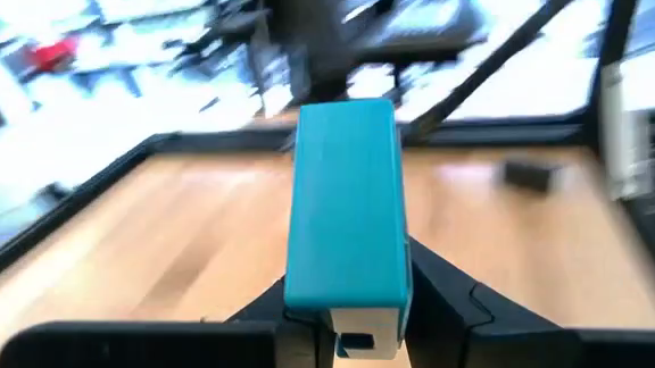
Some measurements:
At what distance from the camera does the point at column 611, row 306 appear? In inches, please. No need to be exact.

11 in

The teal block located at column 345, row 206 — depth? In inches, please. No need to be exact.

3 in

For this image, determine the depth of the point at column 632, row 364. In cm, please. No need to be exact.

3 cm

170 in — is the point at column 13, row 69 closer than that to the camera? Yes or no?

yes

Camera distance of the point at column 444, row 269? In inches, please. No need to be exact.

3 in

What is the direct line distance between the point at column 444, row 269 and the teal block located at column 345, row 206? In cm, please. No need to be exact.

3 cm

